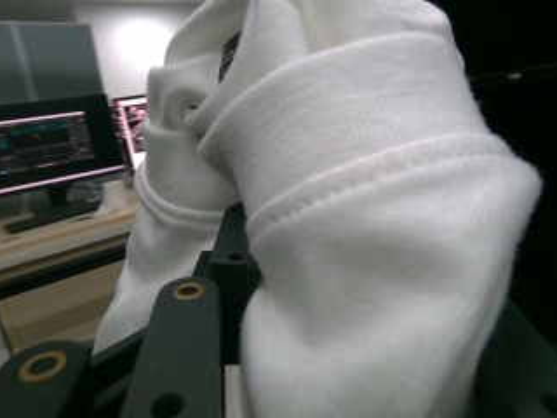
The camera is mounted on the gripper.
| the garment seen at <352, 201> depth (from camera) | 0.06 metres |
| the spot at <117, 213> depth | 1.45 metres |
| distance from camera to the spot at <432, 157> | 0.06 metres |
| camera range to the spot at <108, 255> | 1.09 metres |
